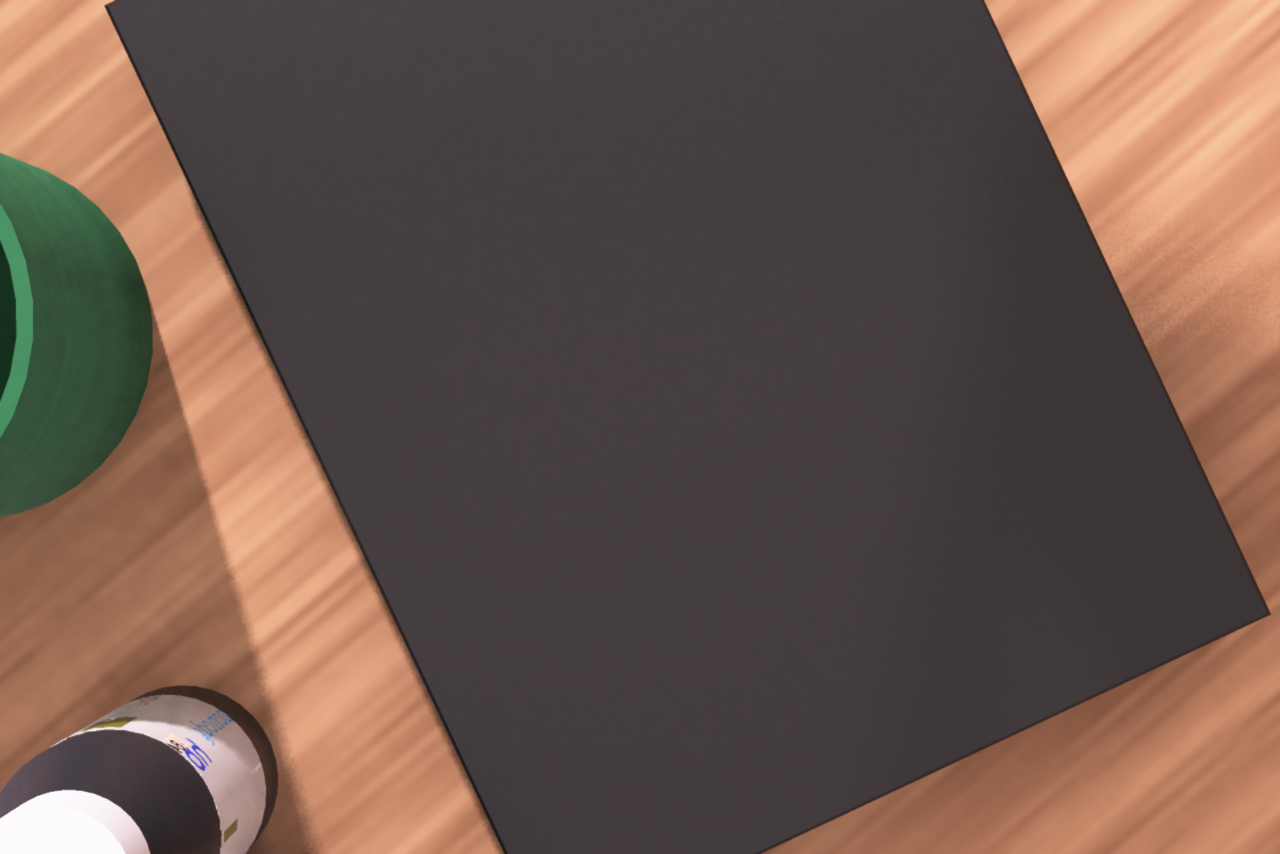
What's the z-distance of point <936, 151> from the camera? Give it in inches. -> 16.1 inches
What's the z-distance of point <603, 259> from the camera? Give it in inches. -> 16.2 inches
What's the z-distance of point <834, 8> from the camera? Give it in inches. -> 16.1 inches
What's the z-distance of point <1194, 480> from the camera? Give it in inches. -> 16.2 inches
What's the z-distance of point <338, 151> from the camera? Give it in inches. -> 16.1 inches
